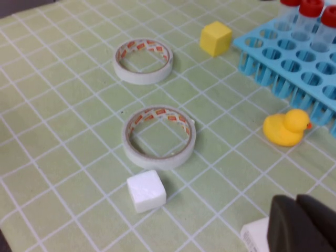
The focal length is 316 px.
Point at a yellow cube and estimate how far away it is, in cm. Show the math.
Pixel: (215, 36)
Edges: (207, 52), (224, 24)
Size in the image = √((224 - 207)² + (52 - 24)²) = 33 px
True size ≈ 5.4 cm
Distance from the camera = focal length · true size / size in the image = 316 · 5.4 / 33 = 51.7 cm
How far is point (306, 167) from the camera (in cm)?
39.4
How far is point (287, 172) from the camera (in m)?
0.392
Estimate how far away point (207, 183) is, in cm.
38.6
